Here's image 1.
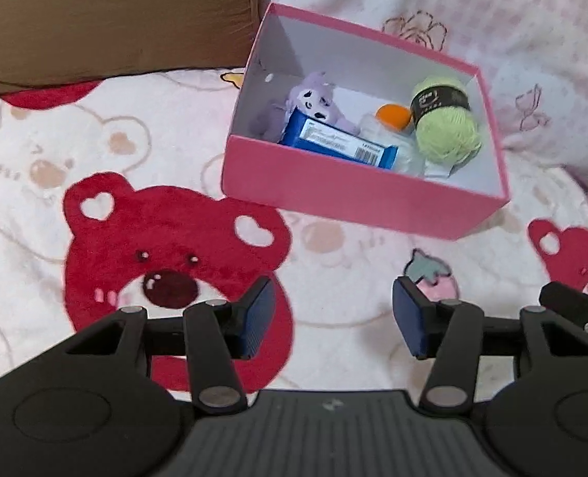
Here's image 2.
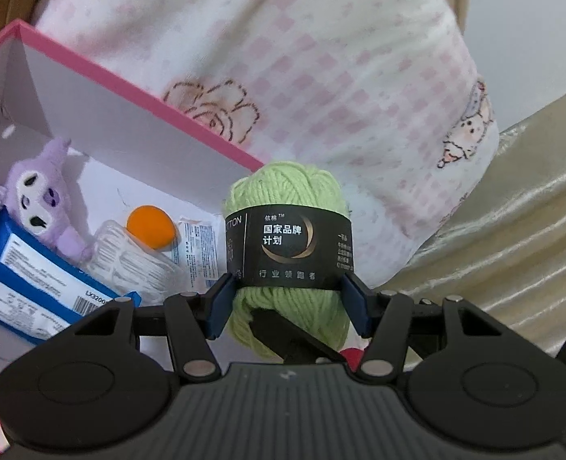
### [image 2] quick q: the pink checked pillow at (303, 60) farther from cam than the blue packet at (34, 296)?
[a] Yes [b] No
[a] Yes

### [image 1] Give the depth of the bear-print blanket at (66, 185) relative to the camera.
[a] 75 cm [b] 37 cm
[b] 37 cm

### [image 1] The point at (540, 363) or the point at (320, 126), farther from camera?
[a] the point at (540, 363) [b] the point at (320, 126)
[b] the point at (320, 126)

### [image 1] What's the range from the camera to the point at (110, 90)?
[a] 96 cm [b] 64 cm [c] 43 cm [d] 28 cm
[c] 43 cm

